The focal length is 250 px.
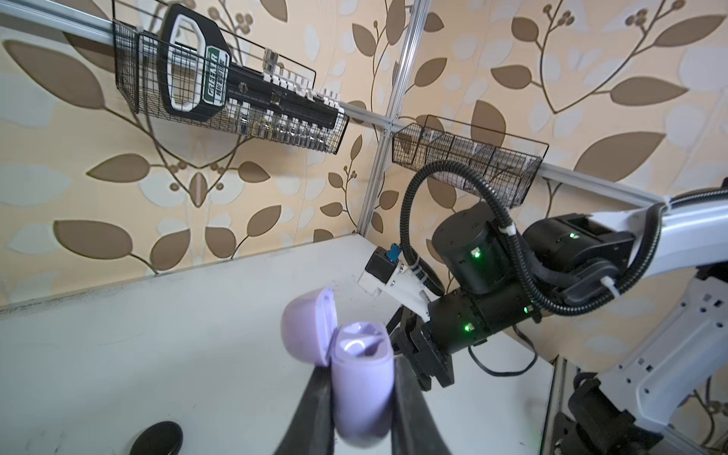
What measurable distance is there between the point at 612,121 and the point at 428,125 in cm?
45.0

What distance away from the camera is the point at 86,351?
1.246 ft

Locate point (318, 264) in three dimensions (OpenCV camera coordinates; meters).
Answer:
(-0.133, 0.103, 0.748)

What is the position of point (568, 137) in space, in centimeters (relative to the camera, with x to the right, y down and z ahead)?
(49.6, -20.3, 61.3)

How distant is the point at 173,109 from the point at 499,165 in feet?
2.302

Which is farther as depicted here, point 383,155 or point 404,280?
point 383,155

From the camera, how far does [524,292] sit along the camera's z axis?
0.230 metres

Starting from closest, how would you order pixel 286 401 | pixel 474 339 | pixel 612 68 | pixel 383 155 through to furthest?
1. pixel 474 339
2. pixel 286 401
3. pixel 612 68
4. pixel 383 155

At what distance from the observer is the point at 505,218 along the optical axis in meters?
0.212

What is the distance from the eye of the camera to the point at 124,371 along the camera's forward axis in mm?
370

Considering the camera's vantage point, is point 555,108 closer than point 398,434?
No

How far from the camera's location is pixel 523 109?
66.9 centimetres

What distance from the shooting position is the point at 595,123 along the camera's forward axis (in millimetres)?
580

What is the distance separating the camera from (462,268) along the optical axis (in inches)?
9.13

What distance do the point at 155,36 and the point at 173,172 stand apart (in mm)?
273

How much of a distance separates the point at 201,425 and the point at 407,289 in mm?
323

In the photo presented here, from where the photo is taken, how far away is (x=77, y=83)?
1.272 ft

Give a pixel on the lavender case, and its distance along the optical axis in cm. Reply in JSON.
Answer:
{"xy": [362, 393], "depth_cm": 7.4}
